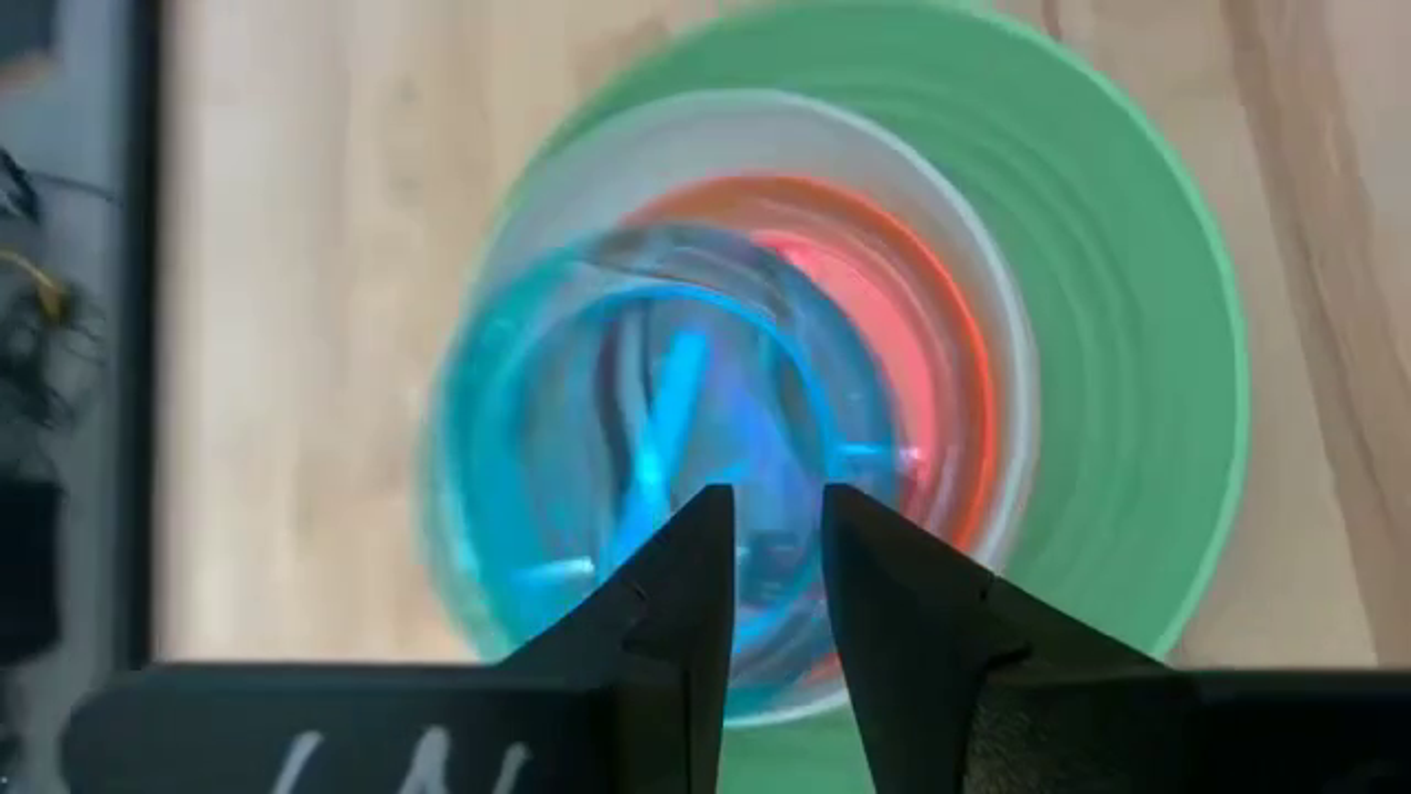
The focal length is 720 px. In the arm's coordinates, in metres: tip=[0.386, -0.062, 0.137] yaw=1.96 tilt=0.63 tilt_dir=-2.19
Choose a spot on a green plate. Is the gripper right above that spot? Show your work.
Green plate: pixel (1061, 164)
Spot straight below the gripper: (898, 528)
Gap right in the image: about 0.056 m
Gap up in the image: about 0.106 m
Image right, in the arm's axes = (cos(yaw), sin(yaw)) = (cos(1.96), sin(1.96)) = (-0.379, 0.925)
Image up, in the arm's axes = (-sin(yaw), cos(yaw)) = (-0.925, -0.379)
Move = gap right * image right + gap up * image up = 0.056 * (-0.379, 0.925) + 0.106 * (-0.925, -0.379) = (-0.119, 0.012) m
Goal = tip + move = (0.386, -0.062) + (-0.119, 0.012) = (0.267, -0.050) m
Length of the move = sqrt((-0.119)^2 + 0.012^2) = 0.120 m
Lined up (within 0.02 m)? 0.120 >= 0.02, so no
